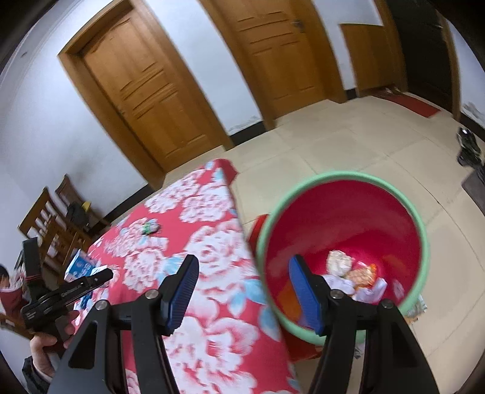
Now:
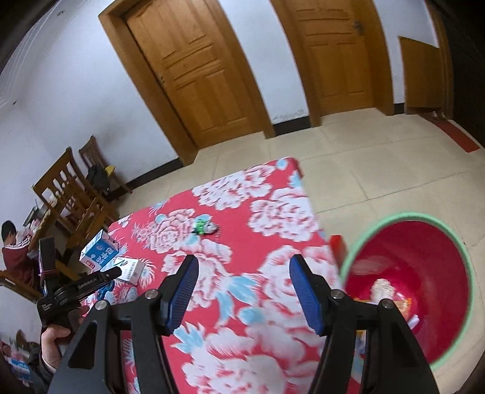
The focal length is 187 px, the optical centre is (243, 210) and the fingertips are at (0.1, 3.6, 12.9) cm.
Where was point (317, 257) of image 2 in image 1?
[227, 229]
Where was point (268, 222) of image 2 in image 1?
[193, 212]
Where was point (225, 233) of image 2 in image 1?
[165, 228]
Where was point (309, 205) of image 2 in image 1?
[226, 191]
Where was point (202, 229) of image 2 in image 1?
[148, 229]
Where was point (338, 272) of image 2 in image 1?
[244, 239]
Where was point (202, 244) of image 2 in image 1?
[149, 241]
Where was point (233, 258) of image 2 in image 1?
[168, 245]
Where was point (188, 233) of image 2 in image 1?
[141, 236]
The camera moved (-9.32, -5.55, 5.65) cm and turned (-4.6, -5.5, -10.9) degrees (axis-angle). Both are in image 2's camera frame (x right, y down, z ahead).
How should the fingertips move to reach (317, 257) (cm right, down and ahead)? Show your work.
In image 1: (227, 229)
Lens distortion: too large to triangulate
Depth ≈ 21.4 cm
Right of the camera ≈ 9.3 cm
Down from the camera ≈ 5.8 cm
Offset = (right, down, depth) - fingertips = (9.3, 5.8, 21.4) - (0.1, 3.6, 12.9) = (9.2, 2.2, 8.5) cm
Between the fingers? no
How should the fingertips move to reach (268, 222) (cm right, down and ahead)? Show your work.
In image 1: (193, 212)
Lens distortion: small
Without the rotation = (193, 212) rotated by (4.6, 5.5, 10.9) degrees = (213, 189)
Disparity in x = 213 - 268 = -55 px
Pixels from centre = 213 - 243 = -30 px
Depth = (focal length * move right - pixels from centre * move ahead) / disparity = (187 * (-9.32) - (-30) * 5.65) / (-55) = (-1742.84 - (-169.5)) / (-55) = -1573.34 / (-55) = 28.6 cm
Right of the camera = (x - centre x) * depth / focal length = (268 - 243) * 28.6 / 187 = 3.8 cm
Down from the camera = (y - centre y) * depth / focal length = (222 - 210) * 28.6 / 187 = 1.8 cm
Offset = (right, down, depth) - fingertips = (3.8, 1.8, 28.6) - (0.1, 3.6, 12.9) = (3.7, -1.8, 15.7) cm
Between the fingers? no
